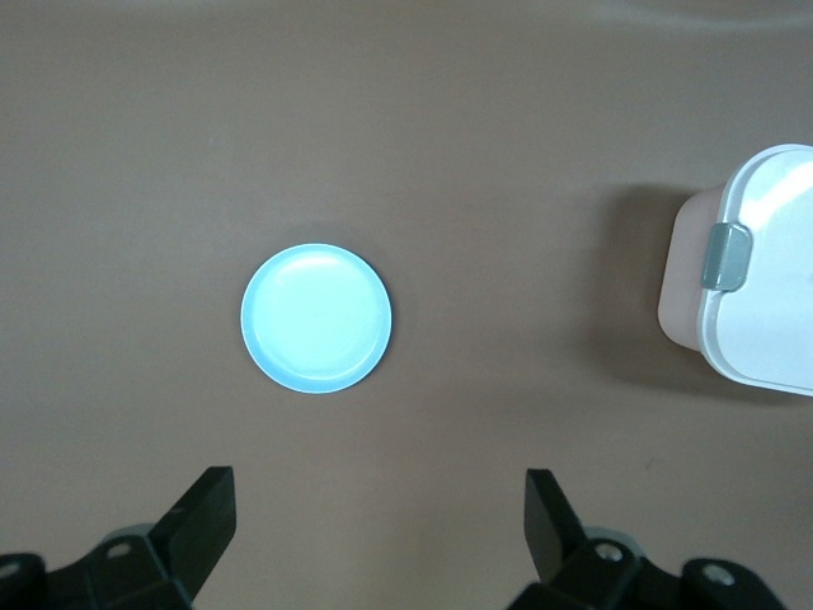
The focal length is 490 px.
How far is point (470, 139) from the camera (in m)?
0.61
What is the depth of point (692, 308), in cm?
51.9
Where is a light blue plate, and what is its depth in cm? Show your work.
Pixel: (318, 311)
Edge pixels: (241, 318), (390, 318)
Apparent span = 390 - 241 = 149 px
Physical span ≈ 18.5 cm
Distance from the camera = focal length · physical span / apparent span = 490 · 18.5 / 149 = 60.8 cm
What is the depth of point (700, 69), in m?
0.61
